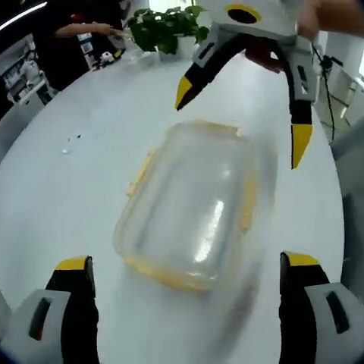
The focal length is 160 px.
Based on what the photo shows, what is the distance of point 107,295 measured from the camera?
0.16 meters

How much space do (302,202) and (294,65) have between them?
0.20 metres

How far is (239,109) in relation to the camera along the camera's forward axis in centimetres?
32.4

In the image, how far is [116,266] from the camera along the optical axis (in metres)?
0.18

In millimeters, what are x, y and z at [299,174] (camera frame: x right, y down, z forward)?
(204, -13, 225)

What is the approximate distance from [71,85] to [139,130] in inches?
30.68

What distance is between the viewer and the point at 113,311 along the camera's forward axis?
146 millimetres

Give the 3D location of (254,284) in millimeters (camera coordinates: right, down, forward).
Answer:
(88, 125, 154)

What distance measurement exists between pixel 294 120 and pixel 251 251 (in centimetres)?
15.8

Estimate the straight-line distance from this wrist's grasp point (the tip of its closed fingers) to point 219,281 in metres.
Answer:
0.09

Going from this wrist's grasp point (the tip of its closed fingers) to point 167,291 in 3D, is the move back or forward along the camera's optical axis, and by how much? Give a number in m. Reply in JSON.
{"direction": "forward", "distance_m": 0.037}

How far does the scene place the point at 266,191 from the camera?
21.7cm

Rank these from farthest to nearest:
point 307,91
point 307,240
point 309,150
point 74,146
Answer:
point 74,146, point 309,150, point 307,240, point 307,91

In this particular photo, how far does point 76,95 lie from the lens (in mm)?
500

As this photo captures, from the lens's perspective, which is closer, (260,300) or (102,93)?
(260,300)

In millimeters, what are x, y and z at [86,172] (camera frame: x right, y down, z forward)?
(-180, -17, 267)

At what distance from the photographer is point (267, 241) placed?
18.0 centimetres

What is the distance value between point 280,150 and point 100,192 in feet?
1.06

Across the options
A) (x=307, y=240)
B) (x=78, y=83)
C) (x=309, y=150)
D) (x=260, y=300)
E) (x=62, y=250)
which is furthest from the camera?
(x=78, y=83)

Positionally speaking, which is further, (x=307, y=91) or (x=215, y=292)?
(x=215, y=292)

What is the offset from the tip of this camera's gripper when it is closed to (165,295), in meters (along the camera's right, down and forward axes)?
(-0.022, 0.086, 0.034)

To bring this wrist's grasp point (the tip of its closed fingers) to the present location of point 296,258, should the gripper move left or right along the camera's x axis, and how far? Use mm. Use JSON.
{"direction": "right", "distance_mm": 77}

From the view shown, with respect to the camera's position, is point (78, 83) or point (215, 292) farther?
point (78, 83)

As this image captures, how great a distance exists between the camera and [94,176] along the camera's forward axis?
0.26m

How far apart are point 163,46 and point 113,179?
613 mm

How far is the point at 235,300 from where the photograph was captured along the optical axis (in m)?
0.15

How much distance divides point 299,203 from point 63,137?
0.56 meters
